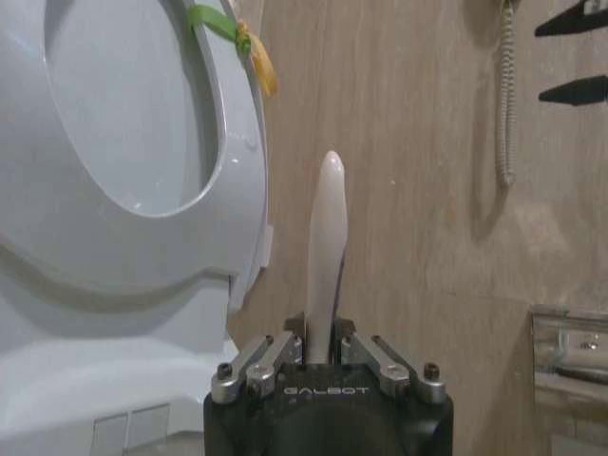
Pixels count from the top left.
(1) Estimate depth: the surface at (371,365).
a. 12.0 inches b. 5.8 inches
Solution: b
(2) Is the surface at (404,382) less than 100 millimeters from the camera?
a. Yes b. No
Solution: b
